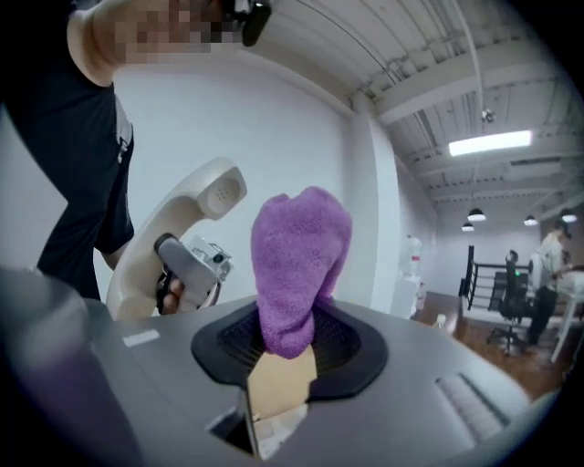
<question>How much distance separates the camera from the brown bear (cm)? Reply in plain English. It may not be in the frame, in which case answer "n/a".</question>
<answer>n/a</answer>
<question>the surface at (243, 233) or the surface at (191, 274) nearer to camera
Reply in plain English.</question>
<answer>Looks like the surface at (191, 274).</answer>
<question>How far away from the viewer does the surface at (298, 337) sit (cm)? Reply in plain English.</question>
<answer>8.2 cm or so.</answer>
